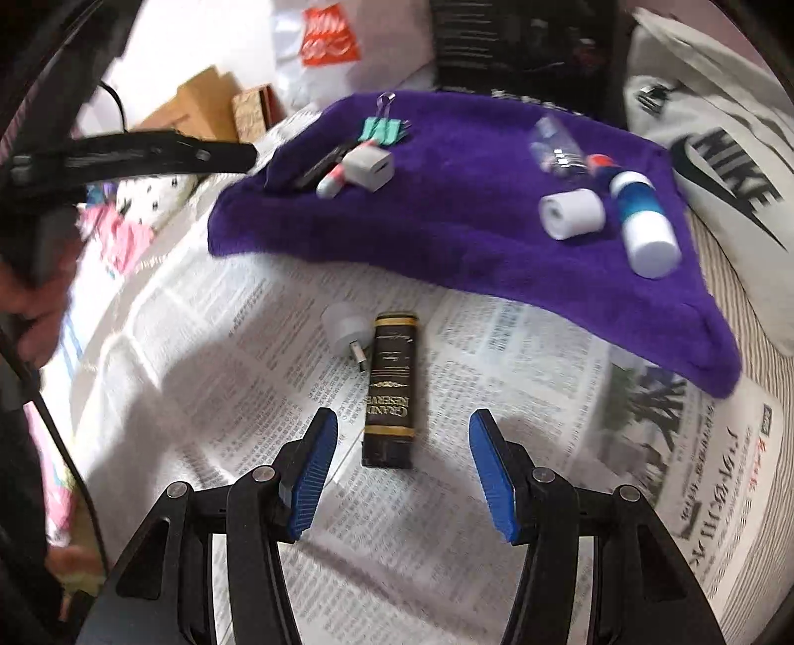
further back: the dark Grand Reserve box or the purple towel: the purple towel
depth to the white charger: 19 cm
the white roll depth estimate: 15 cm
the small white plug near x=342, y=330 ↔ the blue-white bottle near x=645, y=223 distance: 18 cm
